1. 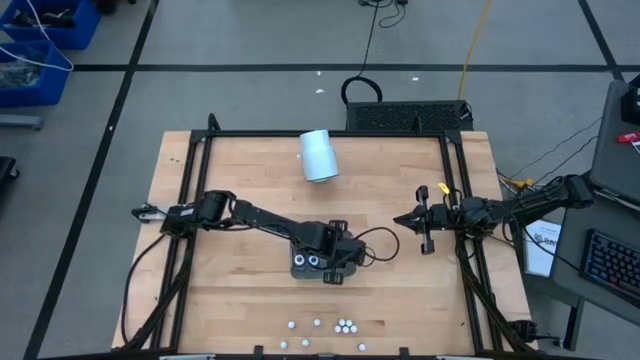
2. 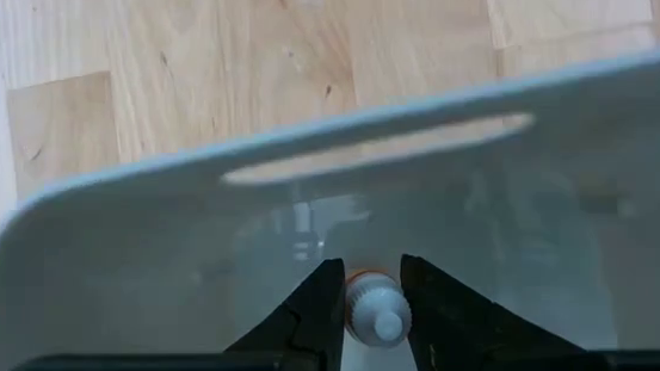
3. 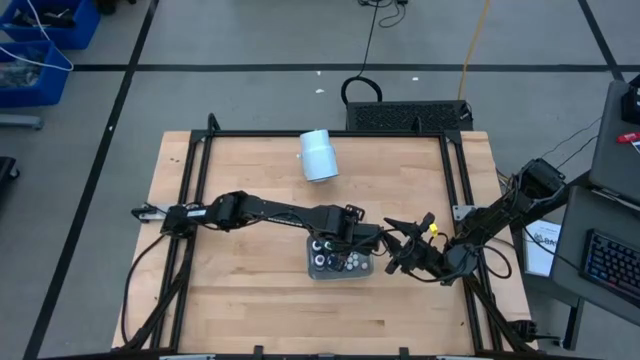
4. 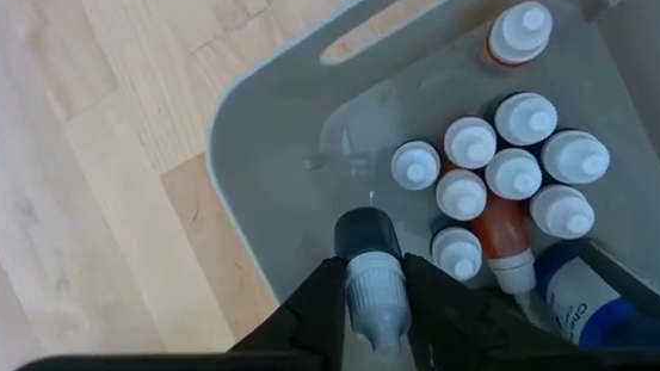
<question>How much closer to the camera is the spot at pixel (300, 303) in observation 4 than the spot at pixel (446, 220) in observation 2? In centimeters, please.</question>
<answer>5 cm</answer>
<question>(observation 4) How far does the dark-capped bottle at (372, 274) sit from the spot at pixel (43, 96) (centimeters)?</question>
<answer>22 cm</answer>
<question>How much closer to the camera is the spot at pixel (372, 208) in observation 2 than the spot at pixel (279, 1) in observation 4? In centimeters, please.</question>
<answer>4 cm</answer>
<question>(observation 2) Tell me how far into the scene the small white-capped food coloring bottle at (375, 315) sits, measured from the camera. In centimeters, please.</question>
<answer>8 cm</answer>
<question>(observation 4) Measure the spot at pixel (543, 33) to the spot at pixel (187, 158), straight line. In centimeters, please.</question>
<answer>16 cm</answer>
